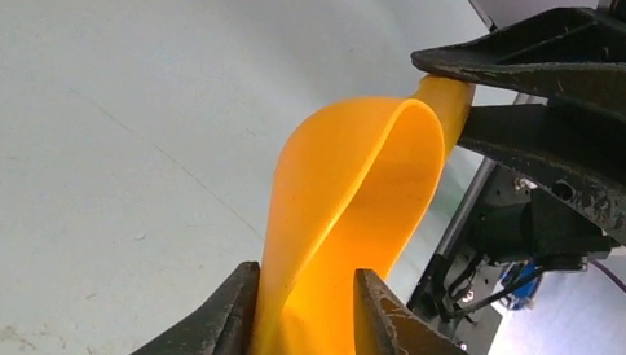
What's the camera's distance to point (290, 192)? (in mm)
Approximately 145 millimeters.

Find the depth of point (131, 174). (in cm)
Estimated at 42.0 centimeters.

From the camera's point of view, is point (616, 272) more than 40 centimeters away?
Yes.

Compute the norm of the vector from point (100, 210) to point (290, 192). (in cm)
29.7 centimeters

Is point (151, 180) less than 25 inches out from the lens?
Yes.

